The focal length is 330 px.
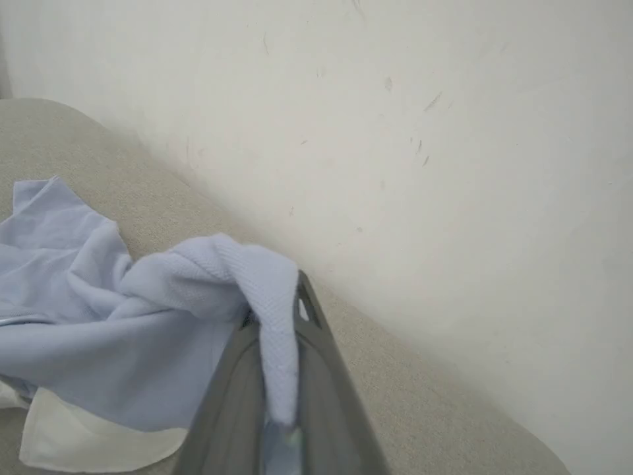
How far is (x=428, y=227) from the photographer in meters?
0.50

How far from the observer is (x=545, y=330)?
492 mm

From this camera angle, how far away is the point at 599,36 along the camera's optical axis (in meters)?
0.33

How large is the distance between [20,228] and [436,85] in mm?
509

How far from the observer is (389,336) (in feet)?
1.51

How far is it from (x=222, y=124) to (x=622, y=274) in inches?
24.59

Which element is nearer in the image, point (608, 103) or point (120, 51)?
point (608, 103)

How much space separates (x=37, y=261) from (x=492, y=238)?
0.53m

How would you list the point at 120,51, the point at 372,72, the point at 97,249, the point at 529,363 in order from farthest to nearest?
the point at 120,51 → the point at 529,363 → the point at 372,72 → the point at 97,249

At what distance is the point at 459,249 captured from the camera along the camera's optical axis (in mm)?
496

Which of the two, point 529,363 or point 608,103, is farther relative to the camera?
point 529,363

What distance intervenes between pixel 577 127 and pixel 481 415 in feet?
1.17

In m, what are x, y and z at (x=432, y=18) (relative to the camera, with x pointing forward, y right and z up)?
(0.388, 0.135, 0.256)

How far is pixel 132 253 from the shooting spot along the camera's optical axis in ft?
1.19

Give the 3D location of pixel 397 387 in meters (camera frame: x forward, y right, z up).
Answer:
(0.394, 0.094, -0.177)

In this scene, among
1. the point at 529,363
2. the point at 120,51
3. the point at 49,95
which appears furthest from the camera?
the point at 49,95

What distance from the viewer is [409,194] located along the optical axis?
1.612ft

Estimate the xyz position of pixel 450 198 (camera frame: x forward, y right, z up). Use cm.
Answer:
(46.9, 18.3, 5.4)

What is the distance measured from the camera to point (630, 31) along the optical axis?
323 mm

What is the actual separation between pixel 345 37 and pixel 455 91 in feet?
0.52

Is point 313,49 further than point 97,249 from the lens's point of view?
Yes

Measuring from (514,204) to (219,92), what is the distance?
0.49m

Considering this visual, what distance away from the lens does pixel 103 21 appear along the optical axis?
1.999 ft
